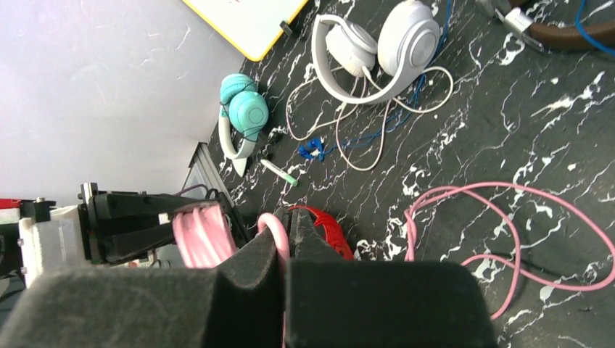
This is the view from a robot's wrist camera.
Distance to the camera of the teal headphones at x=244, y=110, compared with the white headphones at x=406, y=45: farther.
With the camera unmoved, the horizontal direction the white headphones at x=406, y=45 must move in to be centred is left.
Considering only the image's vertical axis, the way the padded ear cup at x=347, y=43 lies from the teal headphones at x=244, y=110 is up.
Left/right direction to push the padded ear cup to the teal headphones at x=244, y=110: left.
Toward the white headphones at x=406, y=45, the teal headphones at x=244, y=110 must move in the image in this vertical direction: up.
